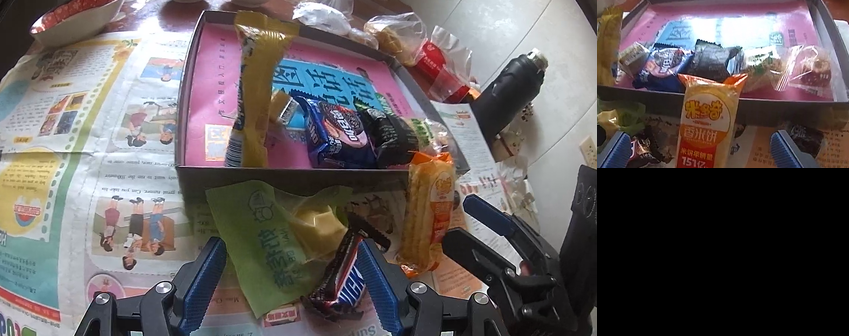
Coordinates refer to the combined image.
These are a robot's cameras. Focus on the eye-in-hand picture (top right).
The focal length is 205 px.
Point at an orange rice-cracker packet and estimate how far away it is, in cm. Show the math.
Pixel: (701, 138)
Edges: (678, 132), (731, 144)
Span in the image = √((731 - 678)² + (144 - 132)²) = 54 px
Real span ≈ 3.7 cm
Depth = focal length × real span / span in the image = 205 × 3.7 / 54 = 14.0 cm
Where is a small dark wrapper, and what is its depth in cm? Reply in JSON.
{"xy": [806, 138], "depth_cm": 13.5}
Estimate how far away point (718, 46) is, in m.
0.199
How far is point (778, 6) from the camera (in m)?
0.298
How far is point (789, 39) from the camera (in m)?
0.241
